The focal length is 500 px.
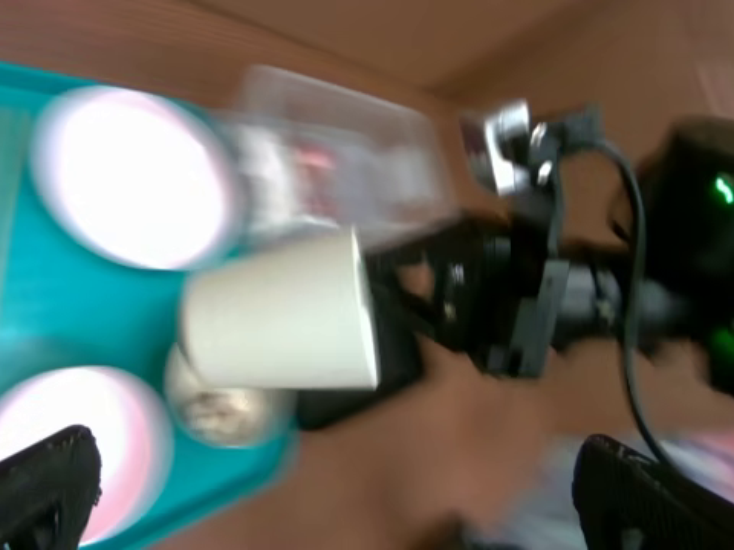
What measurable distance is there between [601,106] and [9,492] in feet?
3.396

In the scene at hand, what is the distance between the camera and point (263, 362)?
0.228 m

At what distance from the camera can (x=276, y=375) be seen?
9.15 inches

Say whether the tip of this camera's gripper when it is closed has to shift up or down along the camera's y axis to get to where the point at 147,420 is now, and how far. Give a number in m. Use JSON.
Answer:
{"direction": "down", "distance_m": 0.081}

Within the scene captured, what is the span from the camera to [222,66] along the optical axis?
24.27 inches

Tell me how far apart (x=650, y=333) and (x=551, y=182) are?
0.105m

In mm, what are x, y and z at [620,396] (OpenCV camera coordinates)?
(480, 231, 970)

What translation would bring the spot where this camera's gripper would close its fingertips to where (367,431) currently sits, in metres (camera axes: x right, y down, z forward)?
(0.007, 0.164, 0.534)

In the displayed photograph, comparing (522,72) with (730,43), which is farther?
(522,72)

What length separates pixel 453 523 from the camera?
0.709 m

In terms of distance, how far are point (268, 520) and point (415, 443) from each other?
265 millimetres

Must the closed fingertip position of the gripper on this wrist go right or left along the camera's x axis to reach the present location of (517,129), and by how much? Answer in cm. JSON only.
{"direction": "right", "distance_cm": 7.9}

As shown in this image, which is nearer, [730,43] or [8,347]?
[8,347]

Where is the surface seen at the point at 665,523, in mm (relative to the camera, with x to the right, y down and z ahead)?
(42, 35, 72)

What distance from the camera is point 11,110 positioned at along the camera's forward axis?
15.89 inches

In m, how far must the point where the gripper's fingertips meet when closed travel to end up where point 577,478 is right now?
0.047

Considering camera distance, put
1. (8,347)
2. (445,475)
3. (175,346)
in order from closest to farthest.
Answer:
(8,347), (175,346), (445,475)

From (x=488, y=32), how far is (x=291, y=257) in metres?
0.820

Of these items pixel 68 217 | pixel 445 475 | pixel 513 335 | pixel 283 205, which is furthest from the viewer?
pixel 445 475

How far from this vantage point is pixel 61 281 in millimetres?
398

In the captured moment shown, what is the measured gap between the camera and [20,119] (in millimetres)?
407

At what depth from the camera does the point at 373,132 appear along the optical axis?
763mm

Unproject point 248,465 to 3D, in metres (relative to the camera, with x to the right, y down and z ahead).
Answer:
(-0.118, 0.188, 0.484)

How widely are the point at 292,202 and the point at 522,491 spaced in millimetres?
656

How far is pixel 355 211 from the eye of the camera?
28.73 inches

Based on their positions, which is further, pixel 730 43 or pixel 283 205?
pixel 730 43

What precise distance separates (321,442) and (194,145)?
0.362m
